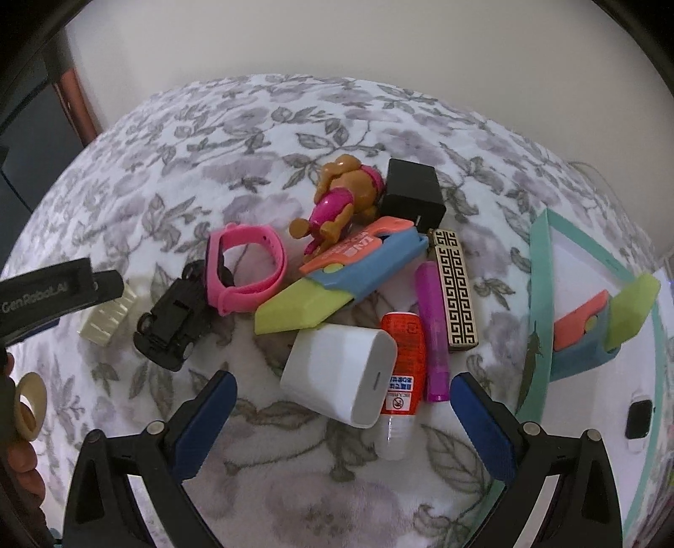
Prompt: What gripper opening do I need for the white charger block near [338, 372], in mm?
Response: approx. 48 millimeters

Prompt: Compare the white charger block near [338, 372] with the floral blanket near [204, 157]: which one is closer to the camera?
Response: the white charger block

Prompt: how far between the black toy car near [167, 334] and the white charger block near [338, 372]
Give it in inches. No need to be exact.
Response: approx. 4 inches

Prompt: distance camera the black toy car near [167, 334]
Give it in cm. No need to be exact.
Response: approx. 11 centimeters

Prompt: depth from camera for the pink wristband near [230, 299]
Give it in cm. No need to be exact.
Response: approx. 12 centimeters

